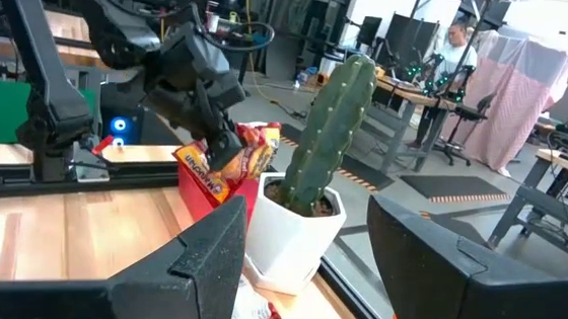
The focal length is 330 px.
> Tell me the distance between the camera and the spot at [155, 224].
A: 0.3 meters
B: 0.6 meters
B
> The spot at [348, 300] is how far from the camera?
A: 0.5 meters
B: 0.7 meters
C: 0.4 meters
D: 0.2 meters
A
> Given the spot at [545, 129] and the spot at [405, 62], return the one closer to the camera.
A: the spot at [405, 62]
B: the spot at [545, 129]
A
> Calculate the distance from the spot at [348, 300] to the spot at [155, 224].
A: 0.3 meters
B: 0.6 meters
A
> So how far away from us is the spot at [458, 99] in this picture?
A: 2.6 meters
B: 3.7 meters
B
